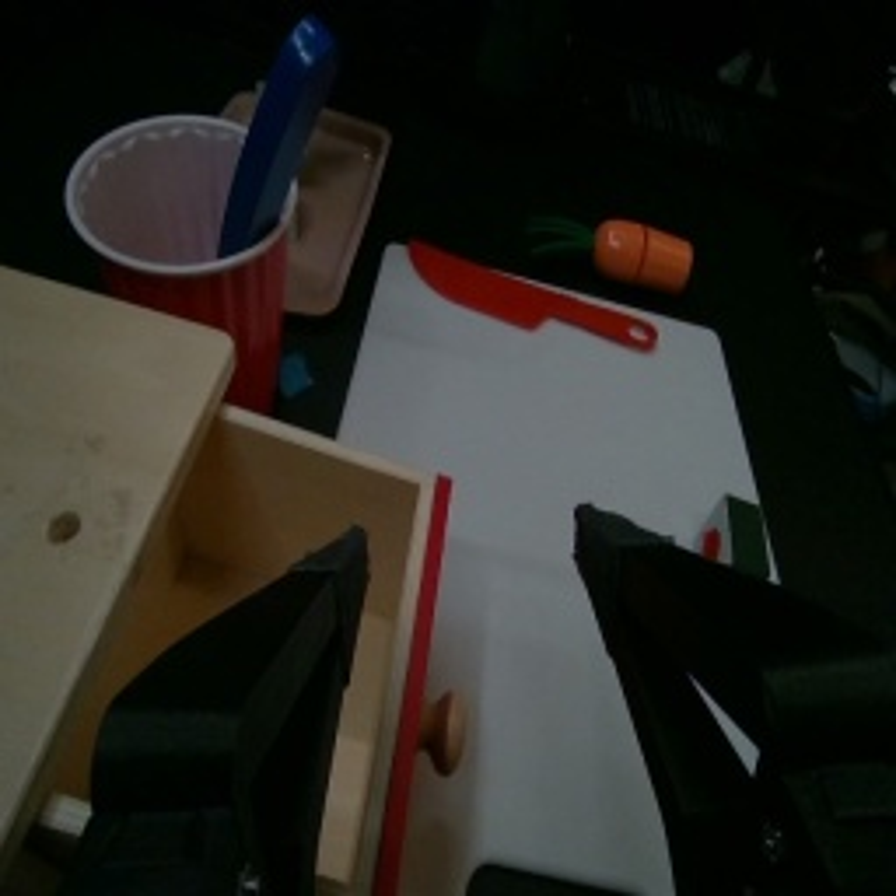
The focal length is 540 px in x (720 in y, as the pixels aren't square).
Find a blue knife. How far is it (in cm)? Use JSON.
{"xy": [281, 124], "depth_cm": 19.5}
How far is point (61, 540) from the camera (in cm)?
15.2
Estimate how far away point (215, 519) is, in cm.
22.9
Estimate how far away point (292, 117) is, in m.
0.194
